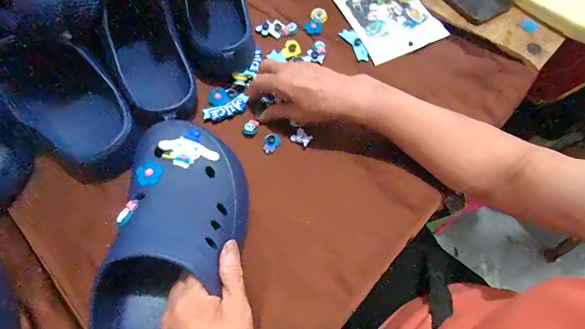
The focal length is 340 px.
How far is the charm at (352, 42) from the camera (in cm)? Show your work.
Endpoints: (343, 29), (367, 61)
Physical span: about 5.9 cm
Apparent span = sqrt((367 - 343)^2 + (61 - 29)^2) = 40 px
Depth = focal length * physical span / apparent span = 340 * 5.9 / 40 = 50.2 cm
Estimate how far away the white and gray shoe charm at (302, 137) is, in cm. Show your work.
Endpoints: (292, 133), (308, 145)
Physical span: about 2.4 cm
Apparent span = sqrt((308 - 292)^2 + (145 - 133)^2) = 20 px
Depth = focal length * physical span / apparent span = 340 * 2.4 / 20 = 40.8 cm
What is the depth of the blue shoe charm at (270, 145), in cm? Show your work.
Endpoints: (270, 133), (270, 154)
Physical span: about 2.6 cm
Apparent span = 154 - 133 = 21 px
Depth = focal length * physical span / apparent span = 340 * 2.6 / 21 = 42.1 cm
